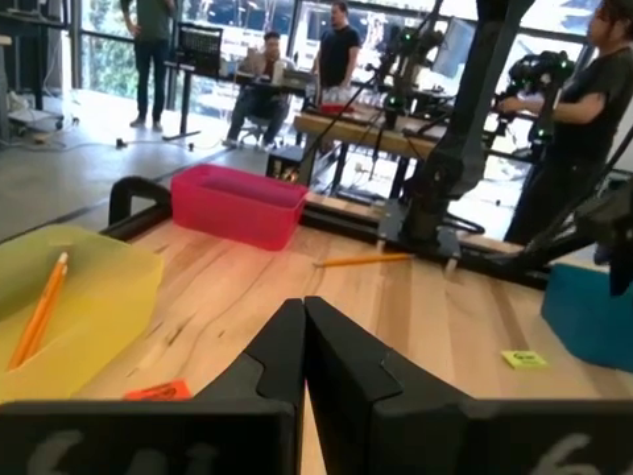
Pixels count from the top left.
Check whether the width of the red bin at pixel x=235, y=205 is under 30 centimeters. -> Yes.
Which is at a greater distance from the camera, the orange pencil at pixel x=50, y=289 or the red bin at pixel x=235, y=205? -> The red bin.
